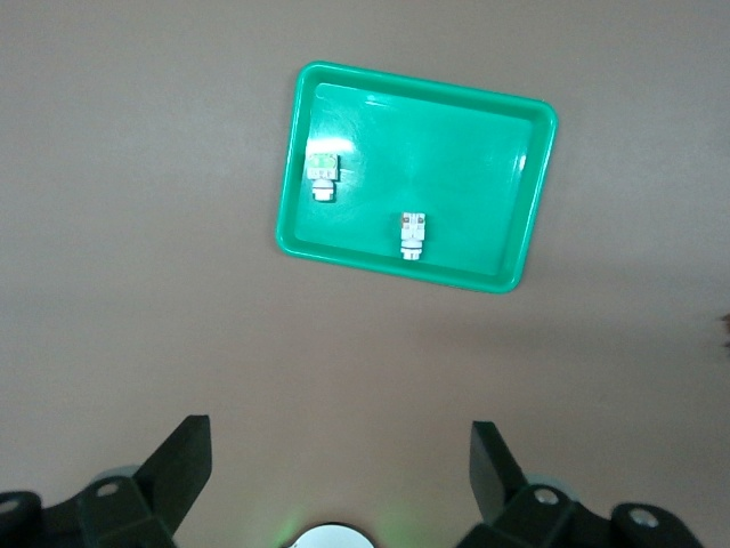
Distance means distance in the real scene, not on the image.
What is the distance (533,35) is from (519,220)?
23.5 centimetres

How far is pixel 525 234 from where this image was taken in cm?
58.6

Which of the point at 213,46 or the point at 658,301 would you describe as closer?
the point at 213,46

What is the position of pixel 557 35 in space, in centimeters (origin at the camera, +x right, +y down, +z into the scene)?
(24.1, -31.0, 56.0)

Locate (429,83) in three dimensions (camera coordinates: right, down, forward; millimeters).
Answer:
(77, -248, 560)

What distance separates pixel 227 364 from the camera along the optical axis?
664 mm

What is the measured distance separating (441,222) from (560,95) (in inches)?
8.79

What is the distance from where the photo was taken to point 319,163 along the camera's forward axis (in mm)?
574

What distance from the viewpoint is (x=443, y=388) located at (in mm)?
658

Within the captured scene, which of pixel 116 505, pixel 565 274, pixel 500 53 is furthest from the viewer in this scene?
pixel 565 274

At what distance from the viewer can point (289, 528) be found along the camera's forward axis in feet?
2.347

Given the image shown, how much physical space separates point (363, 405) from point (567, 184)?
429mm

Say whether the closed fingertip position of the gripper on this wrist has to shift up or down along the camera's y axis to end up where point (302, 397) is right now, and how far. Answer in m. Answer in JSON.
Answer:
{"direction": "down", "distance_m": 0.118}

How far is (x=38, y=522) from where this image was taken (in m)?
0.099

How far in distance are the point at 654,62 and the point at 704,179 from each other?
16.9 centimetres

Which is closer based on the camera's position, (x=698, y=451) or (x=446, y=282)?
(x=446, y=282)

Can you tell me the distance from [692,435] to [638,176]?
1.308 ft

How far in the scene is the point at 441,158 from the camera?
1.955 feet

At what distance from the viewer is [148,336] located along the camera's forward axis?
0.660m

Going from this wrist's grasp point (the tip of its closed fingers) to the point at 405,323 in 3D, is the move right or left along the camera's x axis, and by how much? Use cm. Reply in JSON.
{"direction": "right", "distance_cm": 6.4}

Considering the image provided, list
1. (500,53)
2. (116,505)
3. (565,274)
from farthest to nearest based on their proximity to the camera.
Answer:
(565,274), (500,53), (116,505)

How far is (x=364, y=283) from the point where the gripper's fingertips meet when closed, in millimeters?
471

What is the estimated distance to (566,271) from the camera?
0.618 meters

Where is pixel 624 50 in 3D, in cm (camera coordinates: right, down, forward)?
(32.7, -29.2, 56.0)

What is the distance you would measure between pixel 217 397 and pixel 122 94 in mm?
452

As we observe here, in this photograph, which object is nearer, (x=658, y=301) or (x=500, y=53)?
(x=500, y=53)

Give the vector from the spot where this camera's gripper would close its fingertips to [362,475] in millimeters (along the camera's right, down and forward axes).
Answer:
(0, 246, 527)
